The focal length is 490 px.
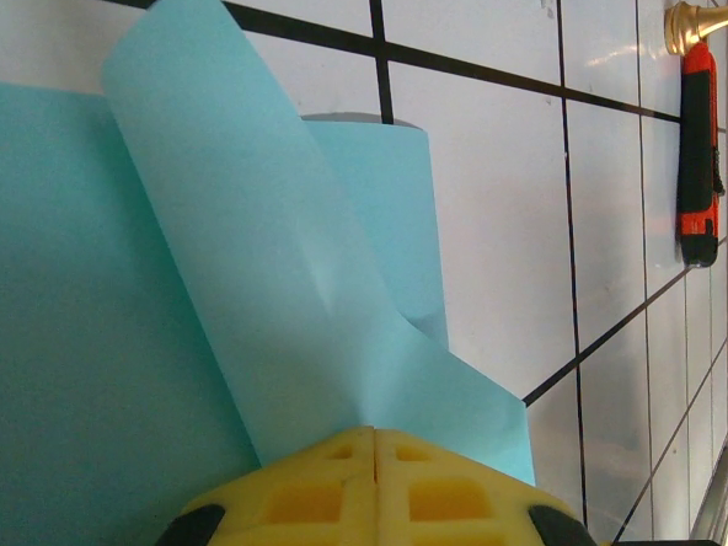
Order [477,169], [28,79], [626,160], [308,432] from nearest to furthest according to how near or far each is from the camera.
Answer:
[28,79] < [308,432] < [477,169] < [626,160]

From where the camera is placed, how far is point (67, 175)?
6.1cm

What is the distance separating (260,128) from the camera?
0.218 ft

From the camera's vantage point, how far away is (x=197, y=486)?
7.4 centimetres

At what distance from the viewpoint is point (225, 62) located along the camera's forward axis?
63mm

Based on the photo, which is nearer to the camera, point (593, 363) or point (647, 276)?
point (593, 363)

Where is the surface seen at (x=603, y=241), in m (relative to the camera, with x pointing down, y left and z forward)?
(-0.014, -0.103, 0.209)

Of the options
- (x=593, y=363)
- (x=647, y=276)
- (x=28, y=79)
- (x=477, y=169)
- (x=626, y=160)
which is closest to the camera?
(x=28, y=79)

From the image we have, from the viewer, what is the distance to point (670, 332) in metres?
0.304

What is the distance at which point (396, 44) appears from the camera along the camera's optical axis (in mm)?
108

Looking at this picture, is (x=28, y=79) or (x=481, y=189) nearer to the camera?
(x=28, y=79)

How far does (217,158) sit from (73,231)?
2.1 cm

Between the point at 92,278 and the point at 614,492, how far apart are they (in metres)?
0.245

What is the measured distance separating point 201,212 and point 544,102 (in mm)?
138

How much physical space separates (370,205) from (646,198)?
0.718ft

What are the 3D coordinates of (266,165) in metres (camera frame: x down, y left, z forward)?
(-0.015, 0.014, 0.067)

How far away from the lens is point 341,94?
9.6cm

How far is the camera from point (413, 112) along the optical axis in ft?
0.369

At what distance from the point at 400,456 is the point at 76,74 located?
7.3cm

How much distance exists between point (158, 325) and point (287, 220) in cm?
2.4

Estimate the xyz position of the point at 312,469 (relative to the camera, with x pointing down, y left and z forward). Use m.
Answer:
(0.030, 0.008, 0.073)

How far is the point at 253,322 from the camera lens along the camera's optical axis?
0.071m

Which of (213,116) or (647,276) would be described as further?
(647,276)
